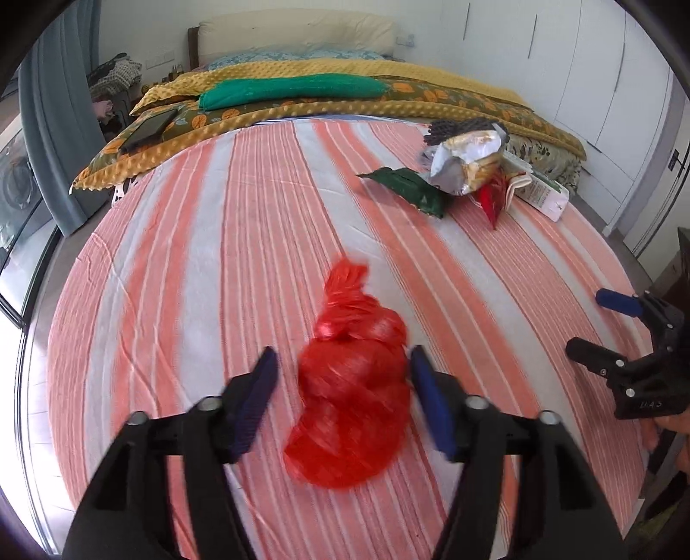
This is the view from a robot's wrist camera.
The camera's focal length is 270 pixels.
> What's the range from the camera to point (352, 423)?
around 86 mm
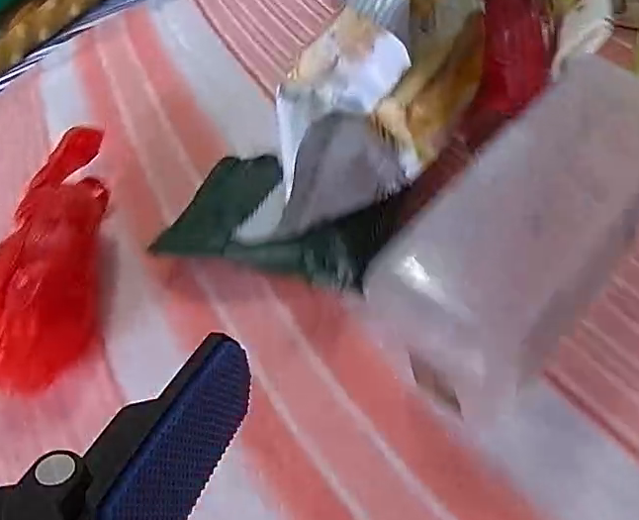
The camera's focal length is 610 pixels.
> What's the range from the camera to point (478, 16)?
around 157 mm
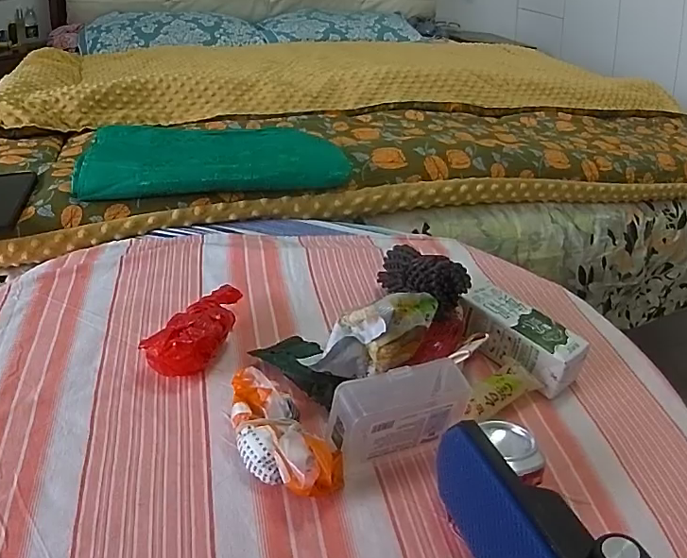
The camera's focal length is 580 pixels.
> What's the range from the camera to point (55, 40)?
around 1898 mm
